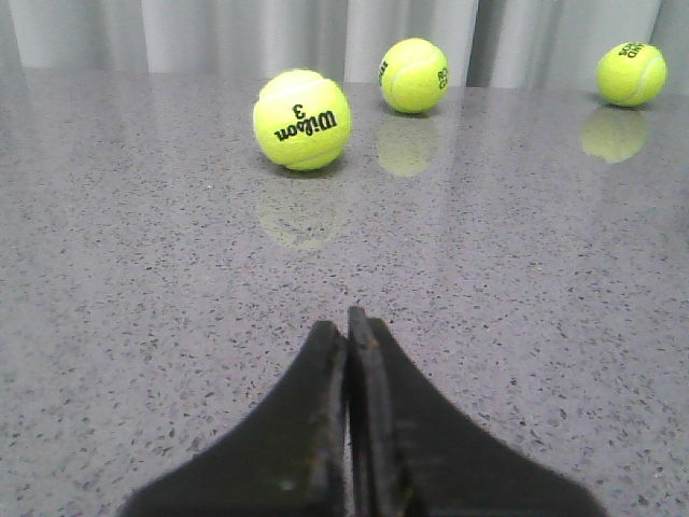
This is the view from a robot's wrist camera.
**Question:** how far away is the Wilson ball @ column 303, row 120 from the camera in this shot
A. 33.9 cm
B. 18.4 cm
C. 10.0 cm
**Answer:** A

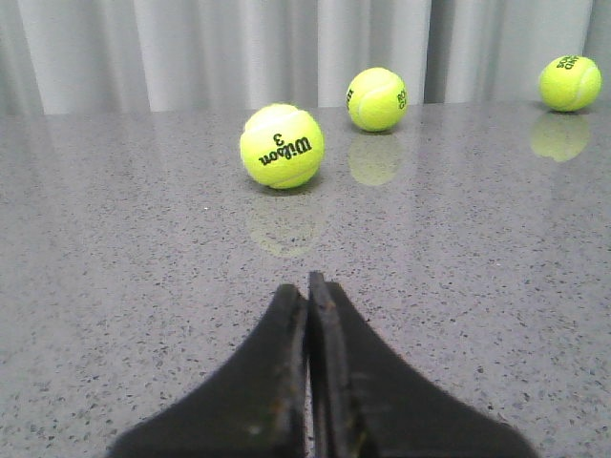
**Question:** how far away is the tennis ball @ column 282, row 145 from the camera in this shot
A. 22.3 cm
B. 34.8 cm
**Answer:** B

